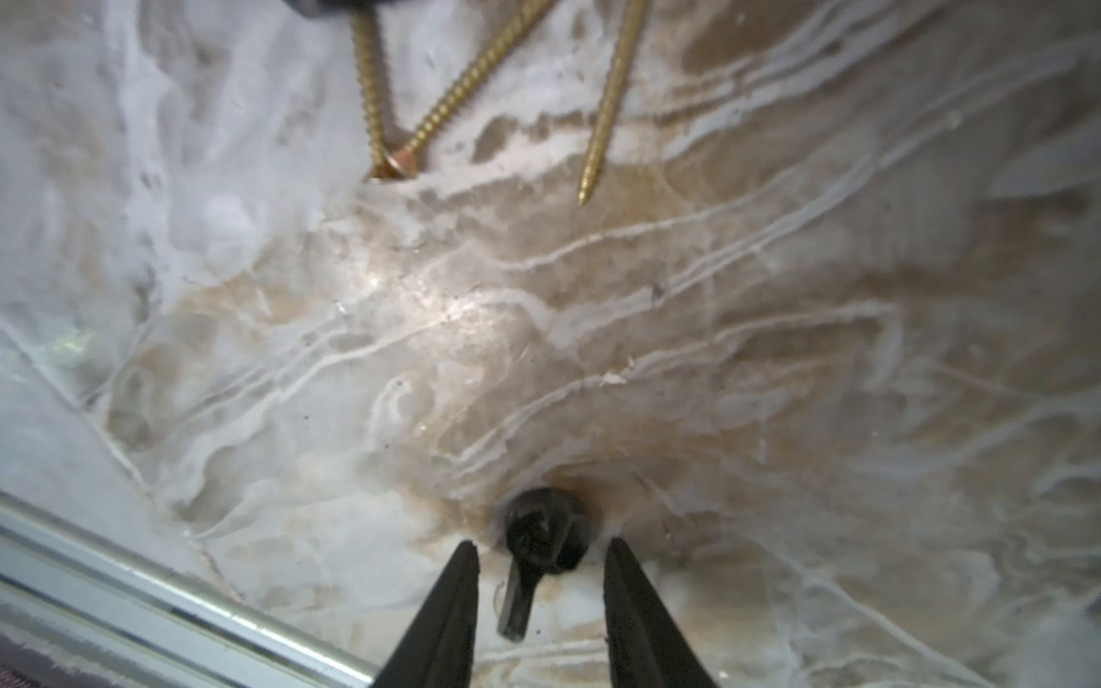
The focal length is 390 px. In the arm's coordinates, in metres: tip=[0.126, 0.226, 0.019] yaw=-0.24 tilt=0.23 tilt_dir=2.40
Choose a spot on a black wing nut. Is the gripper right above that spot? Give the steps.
Black wing nut: pixel (515, 602)
Going straight down, the gripper lands at: (538, 561)
Offset right in the image ≈ -0.005 m
Offset up in the image ≈ -0.010 m
Image right, in the arm's axes = (cos(yaw), sin(yaw)) = (cos(-0.24), sin(-0.24)) = (0.971, -0.238)
Image up, in the arm's axes = (-sin(yaw), cos(yaw)) = (0.238, 0.971)
Move = offset right · image right + offset up · image up = -0.005 · (0.971, -0.238) + (-0.010) · (0.238, 0.971) = (-0.007, -0.009) m
Target = tip + move = (0.126, 0.226) + (-0.007, -0.009) = (0.119, 0.217) m
Length of the move = √((-0.007)² + (-0.009)²) = 0.011 m
Lined up (within 0.02 m)? 0.011 < 0.02, so yes
